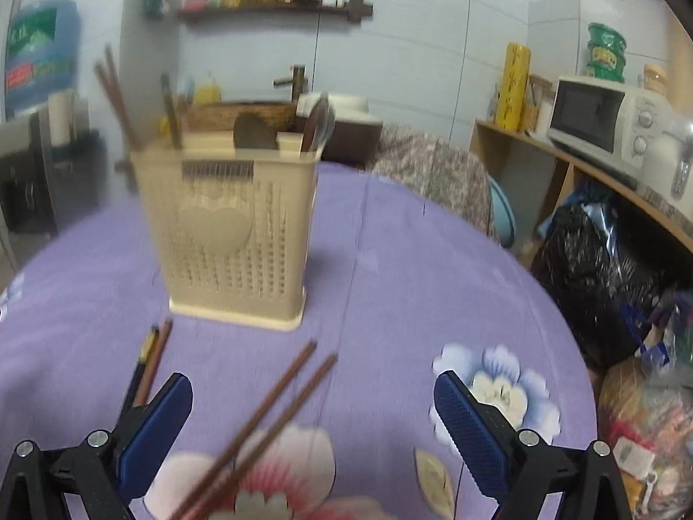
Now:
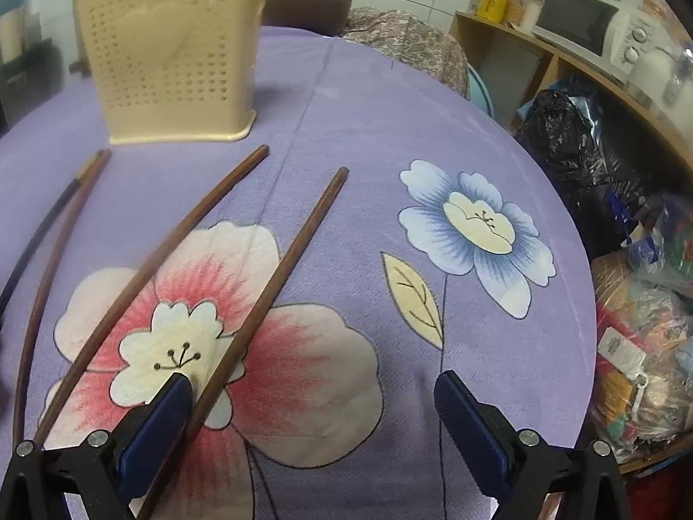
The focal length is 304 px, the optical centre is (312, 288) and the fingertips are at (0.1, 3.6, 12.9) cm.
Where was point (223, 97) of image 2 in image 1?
[281, 290]
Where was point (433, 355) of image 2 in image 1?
out of view
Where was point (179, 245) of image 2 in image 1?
[250, 439]
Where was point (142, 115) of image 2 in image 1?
[203, 291]
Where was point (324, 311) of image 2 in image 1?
[367, 500]
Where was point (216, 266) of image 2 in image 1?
[285, 466]
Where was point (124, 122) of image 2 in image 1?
[185, 292]
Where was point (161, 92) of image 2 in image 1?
[223, 276]
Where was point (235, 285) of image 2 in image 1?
[301, 482]
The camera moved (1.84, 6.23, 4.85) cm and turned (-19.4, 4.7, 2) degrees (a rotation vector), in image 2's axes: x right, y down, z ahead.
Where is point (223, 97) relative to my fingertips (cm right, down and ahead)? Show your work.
In image 1: (281, 290)
Lens distortion: too large to triangulate
Estimated depth ≈ 18.4 cm
Right of the camera ≈ -6.6 cm
Down from the camera ≈ -14.1 cm
From the fingertips = (right, down, depth) − fingertips = (-6.6, -14.1, 18.4) − (0.1, 3.6, 12.9) = (-6.7, -17.7, 5.5) cm
Between the fingers? no
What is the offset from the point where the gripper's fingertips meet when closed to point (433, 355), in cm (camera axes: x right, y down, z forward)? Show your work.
In image 1: out of view, so can't triangulate
Estimated depth ≈ 13.6 cm
Right of the camera ≈ 5.9 cm
Down from the camera ≈ 3.2 cm
From the fingertips = (right, down, depth) − fingertips = (5.9, 3.2, 13.6) − (0.1, 3.6, 12.9) = (5.8, -0.4, 0.7) cm
Between the fingers? no
